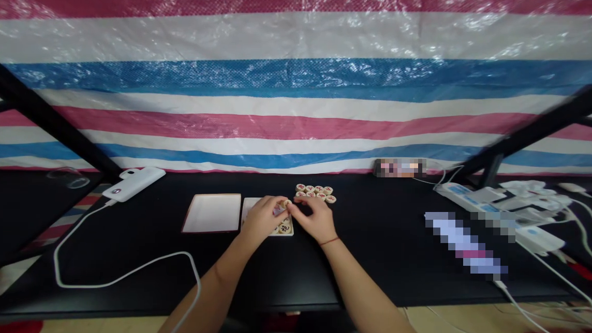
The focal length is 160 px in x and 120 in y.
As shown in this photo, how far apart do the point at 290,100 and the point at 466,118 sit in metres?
0.447

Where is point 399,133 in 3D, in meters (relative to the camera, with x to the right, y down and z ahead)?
(0.249, -0.109, 0.455)

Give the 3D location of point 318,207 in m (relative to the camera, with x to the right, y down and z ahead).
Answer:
(0.043, 0.111, 0.352)

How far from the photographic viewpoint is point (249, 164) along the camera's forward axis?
442 mm

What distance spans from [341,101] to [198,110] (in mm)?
296

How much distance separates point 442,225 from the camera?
1.616ft

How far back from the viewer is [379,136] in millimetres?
451

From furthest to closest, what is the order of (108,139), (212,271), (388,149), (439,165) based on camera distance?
1. (439,165)
2. (388,149)
3. (108,139)
4. (212,271)

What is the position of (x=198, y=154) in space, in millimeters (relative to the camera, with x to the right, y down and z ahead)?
(-265, -44, 402)

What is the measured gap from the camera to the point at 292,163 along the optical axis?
1.551 ft

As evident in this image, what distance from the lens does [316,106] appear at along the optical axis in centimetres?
34.4

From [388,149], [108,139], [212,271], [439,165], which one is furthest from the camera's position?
[439,165]

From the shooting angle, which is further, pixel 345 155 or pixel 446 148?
pixel 446 148

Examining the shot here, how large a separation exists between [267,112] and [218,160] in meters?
0.223

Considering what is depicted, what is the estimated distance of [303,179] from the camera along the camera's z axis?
658mm

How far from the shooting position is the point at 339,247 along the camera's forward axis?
334 millimetres

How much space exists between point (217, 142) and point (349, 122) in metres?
0.312

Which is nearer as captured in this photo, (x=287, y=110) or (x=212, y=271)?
(x=212, y=271)

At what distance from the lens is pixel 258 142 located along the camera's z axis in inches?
15.42

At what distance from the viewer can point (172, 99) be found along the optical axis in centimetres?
28.8

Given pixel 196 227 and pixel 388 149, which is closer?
pixel 196 227

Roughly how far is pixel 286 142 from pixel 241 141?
111mm

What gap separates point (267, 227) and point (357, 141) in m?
0.353
